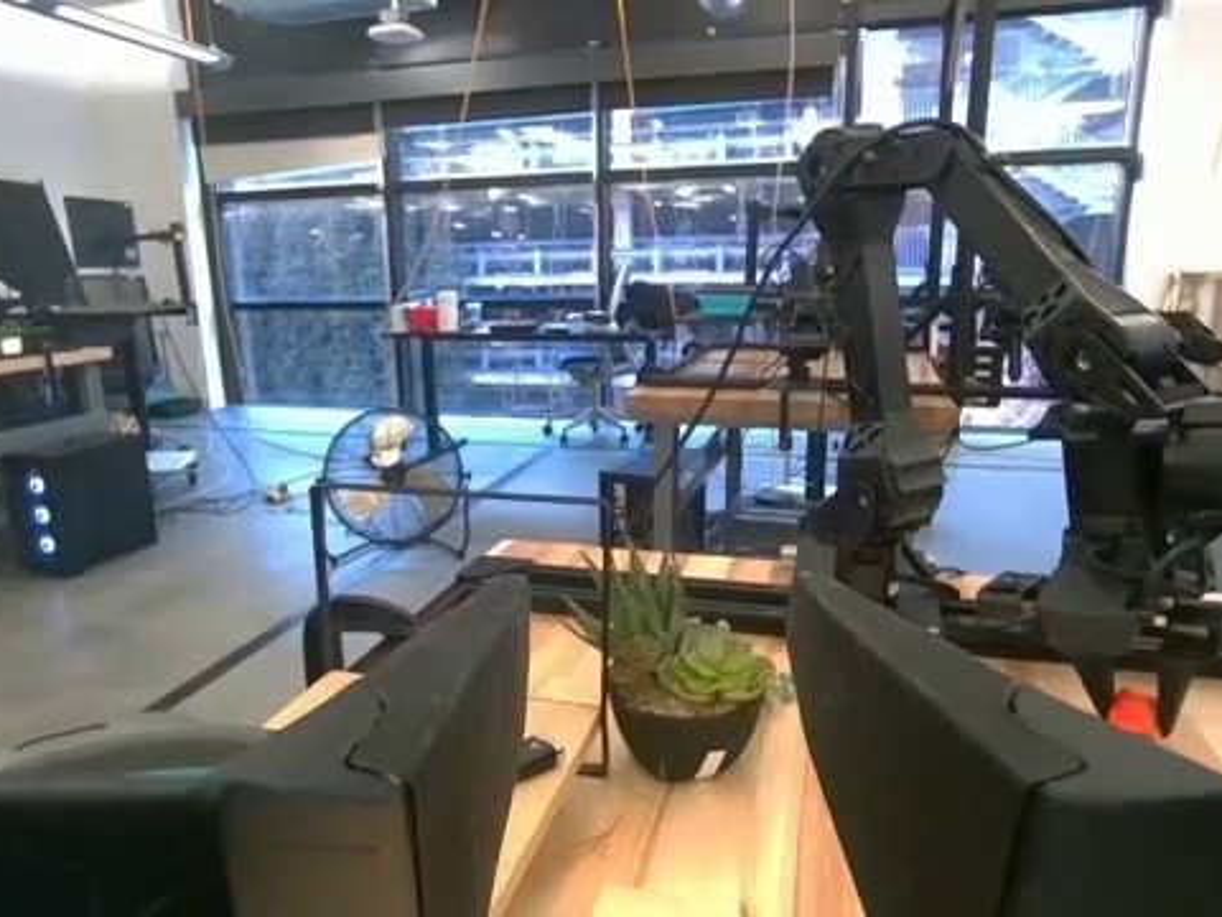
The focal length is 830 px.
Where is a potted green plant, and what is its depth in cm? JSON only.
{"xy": [691, 678], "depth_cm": 50.8}
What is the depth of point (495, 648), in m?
0.08
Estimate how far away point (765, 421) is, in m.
1.91
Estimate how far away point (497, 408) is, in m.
4.58
